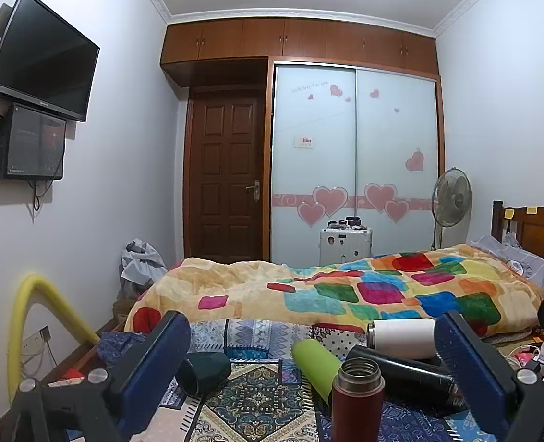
> What's the camera's distance to point x=521, y=108?
A. 0.5 ft
B. 1.9 ft
C. 1.0 ft
D. 3.9 ft
D
> What's the camera's distance to point x=176, y=210?
A. 9.9 ft
B. 16.3 ft
A
> What's the camera's distance to point x=258, y=354?
A. 0.5 ft
B. 2.2 ft
C. 1.0 ft
D. 0.2 ft
B
> What's the camera's distance to point x=486, y=189?
A. 0.6 ft
B. 5.4 ft
C. 2.6 ft
D. 1.3 ft
B
> What's the camera's distance to point x=493, y=183?
A. 24.1 ft
B. 11.1 ft
C. 2.4 ft
D. 5.1 ft
D
> What's the camera's distance to point x=453, y=102?
A. 1.2 ft
B. 2.1 ft
C. 6.6 ft
D. 3.7 ft
C
> How far does the camera sit from point x=97, y=141?
A. 5.1 ft
B. 2.4 ft
A
